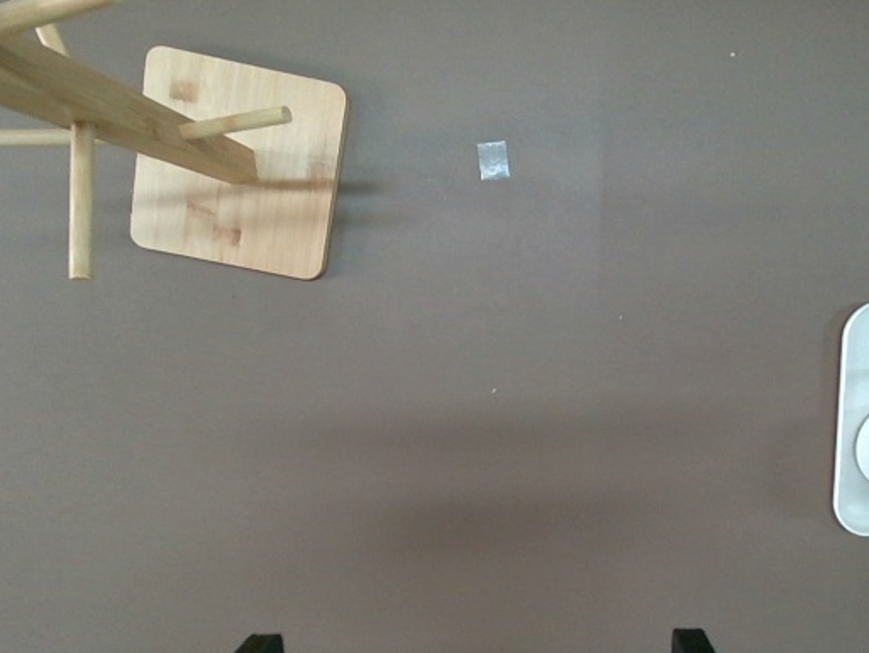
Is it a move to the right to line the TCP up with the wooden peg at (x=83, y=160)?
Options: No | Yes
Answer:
No
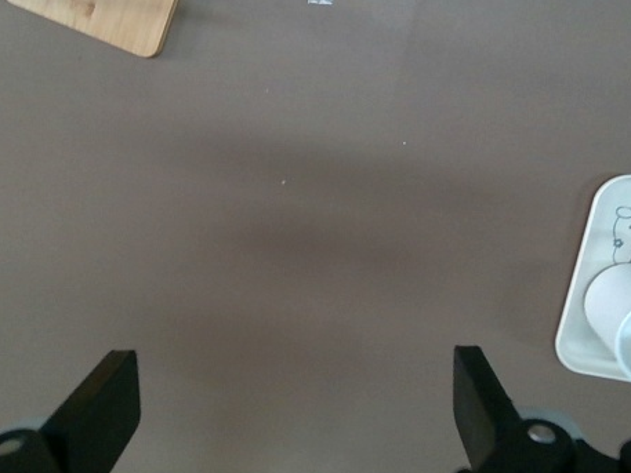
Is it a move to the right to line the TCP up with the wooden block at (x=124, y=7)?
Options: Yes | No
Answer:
No
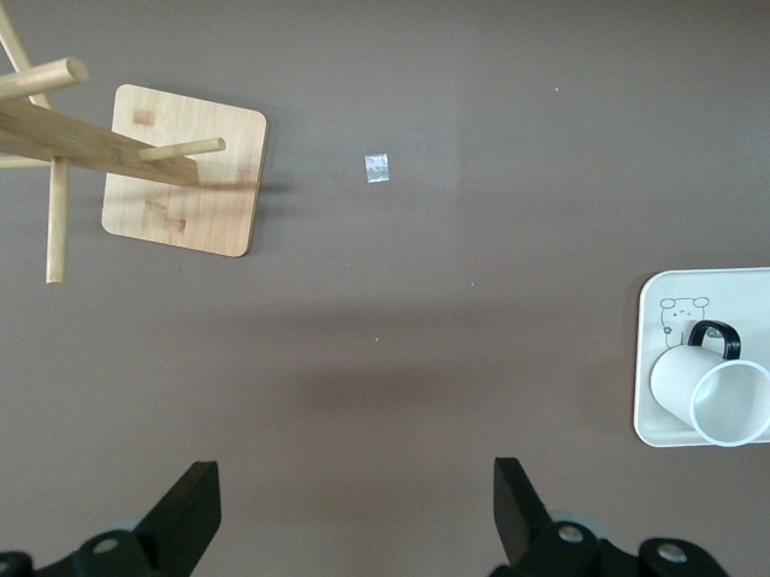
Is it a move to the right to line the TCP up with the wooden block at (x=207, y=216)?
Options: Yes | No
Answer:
No
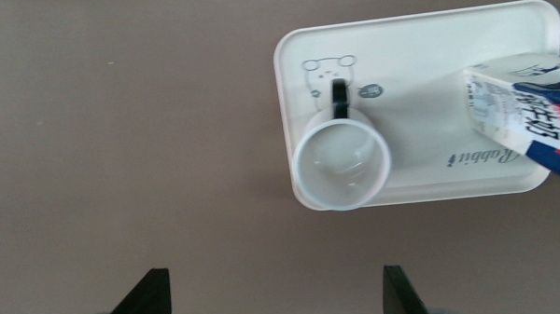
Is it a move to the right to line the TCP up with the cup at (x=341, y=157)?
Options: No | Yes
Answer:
Yes
